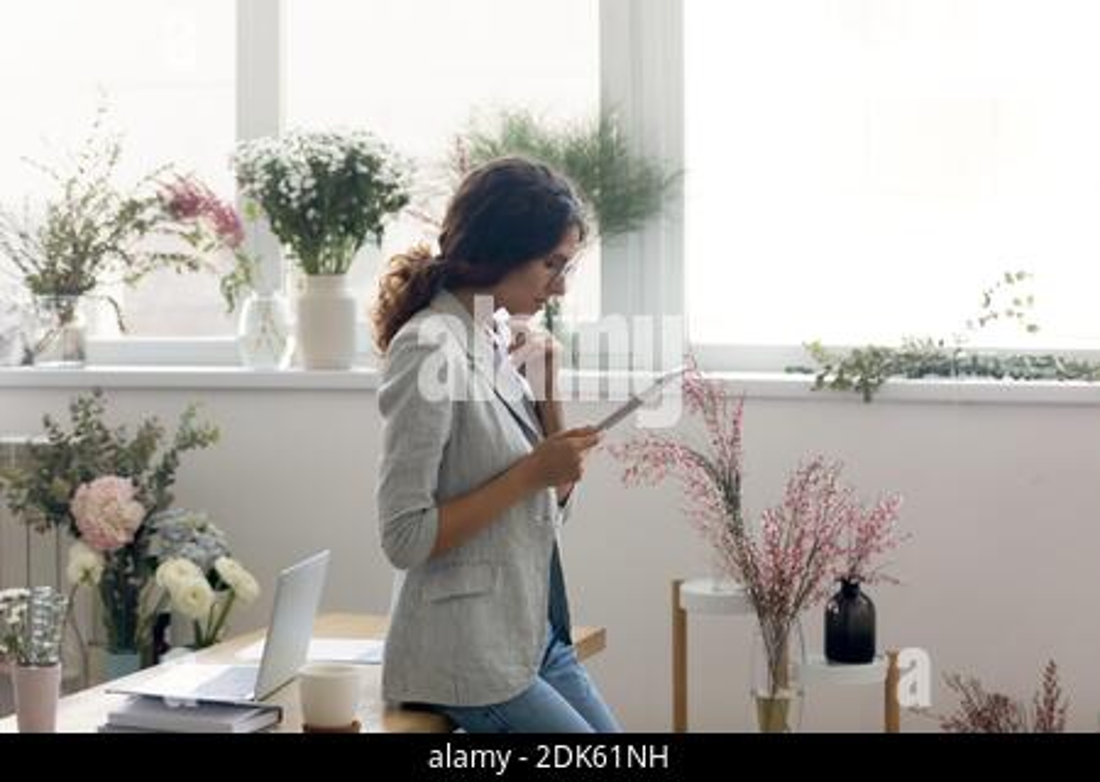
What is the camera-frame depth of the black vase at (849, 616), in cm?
367.6
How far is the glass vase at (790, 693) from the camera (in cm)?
365.2
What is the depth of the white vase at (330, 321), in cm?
443.0
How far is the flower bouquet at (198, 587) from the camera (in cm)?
393.9
